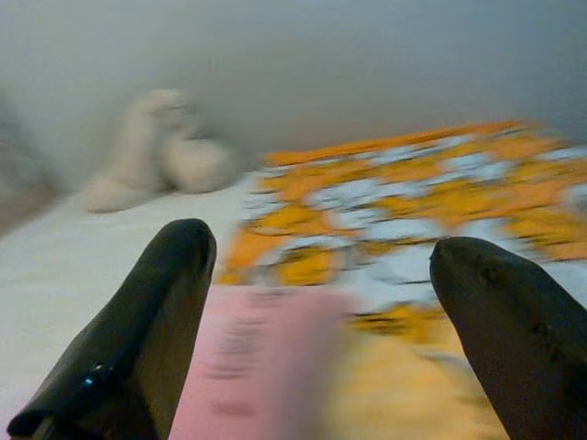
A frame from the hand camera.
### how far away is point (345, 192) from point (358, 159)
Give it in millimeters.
208mm

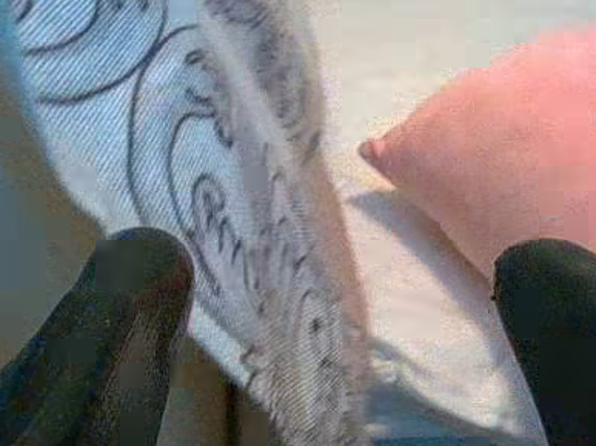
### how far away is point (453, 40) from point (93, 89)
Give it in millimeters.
824mm

